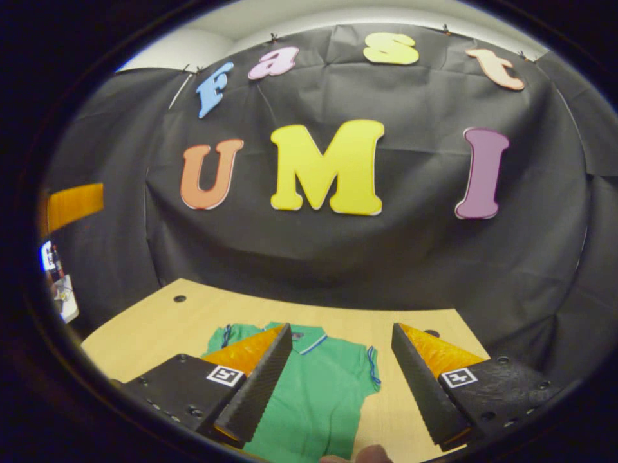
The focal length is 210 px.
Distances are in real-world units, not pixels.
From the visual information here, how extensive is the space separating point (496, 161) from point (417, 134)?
10.31 inches

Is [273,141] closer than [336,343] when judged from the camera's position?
No

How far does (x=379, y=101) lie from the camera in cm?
49.4

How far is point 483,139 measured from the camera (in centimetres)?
37.5

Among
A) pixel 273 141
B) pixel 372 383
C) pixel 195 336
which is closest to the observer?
pixel 372 383

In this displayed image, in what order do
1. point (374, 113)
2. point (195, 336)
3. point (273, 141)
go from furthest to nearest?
point (273, 141) > point (374, 113) > point (195, 336)

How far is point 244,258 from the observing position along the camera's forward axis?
2.335 feet

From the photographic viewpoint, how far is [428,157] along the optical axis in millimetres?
465

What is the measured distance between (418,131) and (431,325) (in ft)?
2.161

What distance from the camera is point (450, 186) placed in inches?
17.88

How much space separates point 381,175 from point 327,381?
0.591 m

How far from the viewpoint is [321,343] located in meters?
0.447

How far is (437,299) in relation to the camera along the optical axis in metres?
0.550

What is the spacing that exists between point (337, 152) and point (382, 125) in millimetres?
165

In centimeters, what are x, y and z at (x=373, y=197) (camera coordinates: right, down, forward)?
(17.3, -10.7, 54.0)

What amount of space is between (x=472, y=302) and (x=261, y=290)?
2.493 feet

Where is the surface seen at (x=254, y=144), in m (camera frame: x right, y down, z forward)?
(-0.202, -0.344, 0.650)

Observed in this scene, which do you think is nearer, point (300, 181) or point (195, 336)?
point (195, 336)

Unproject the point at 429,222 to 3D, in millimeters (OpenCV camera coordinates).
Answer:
(332, -30, 505)

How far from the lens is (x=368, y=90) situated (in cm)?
50.2

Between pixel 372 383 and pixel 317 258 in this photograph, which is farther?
pixel 317 258

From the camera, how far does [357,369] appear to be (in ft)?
1.148

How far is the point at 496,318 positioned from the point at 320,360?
1.913 feet
